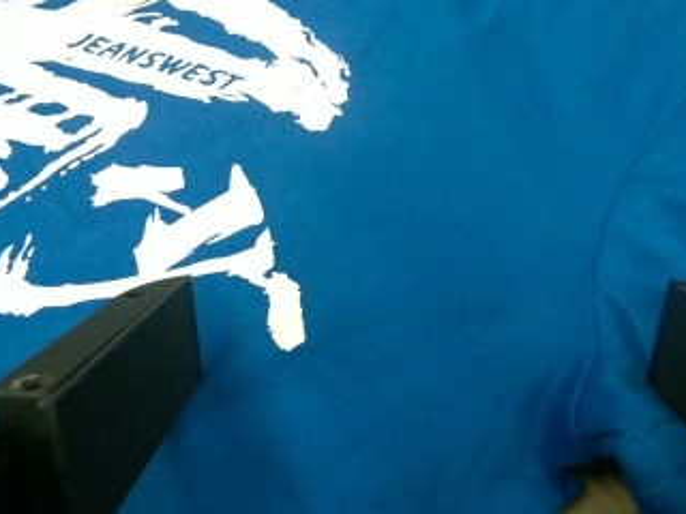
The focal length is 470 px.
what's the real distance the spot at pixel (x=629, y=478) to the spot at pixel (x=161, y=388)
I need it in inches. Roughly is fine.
3 inches
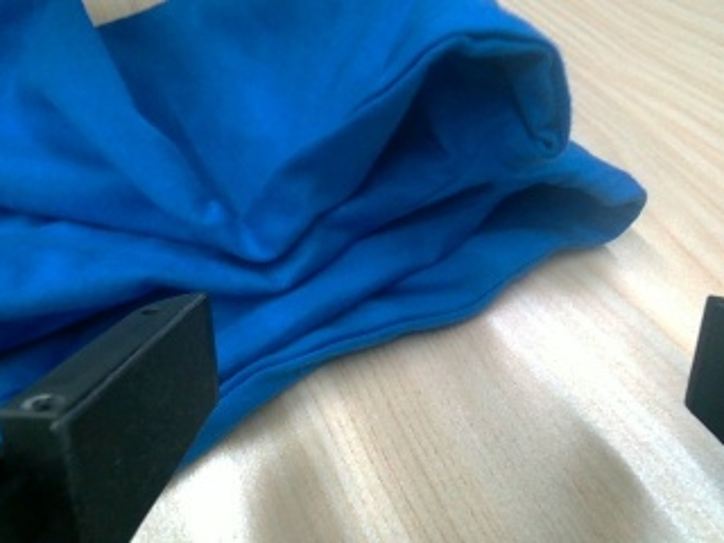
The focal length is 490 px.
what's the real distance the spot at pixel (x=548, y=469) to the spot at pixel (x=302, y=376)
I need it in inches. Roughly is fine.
2 inches
